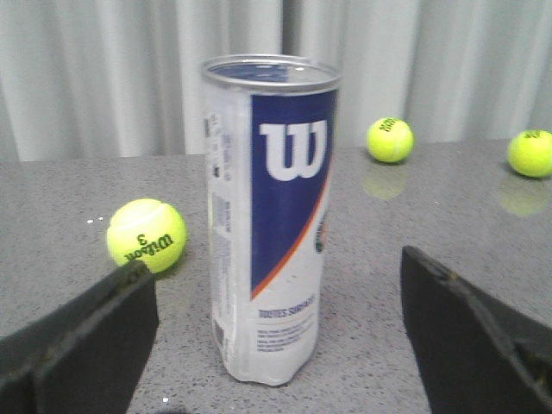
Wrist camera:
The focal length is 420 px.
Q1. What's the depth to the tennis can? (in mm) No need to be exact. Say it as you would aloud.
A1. Two hundred twenty-nine millimetres

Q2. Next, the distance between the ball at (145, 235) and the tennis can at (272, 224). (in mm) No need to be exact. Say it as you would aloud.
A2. One hundred sixty-four millimetres

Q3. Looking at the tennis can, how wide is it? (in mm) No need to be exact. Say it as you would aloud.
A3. Sixty-eight millimetres

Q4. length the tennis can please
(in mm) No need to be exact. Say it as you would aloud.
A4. Two hundred twelve millimetres

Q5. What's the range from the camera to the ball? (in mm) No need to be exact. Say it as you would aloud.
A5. Three hundred fifty-three millimetres

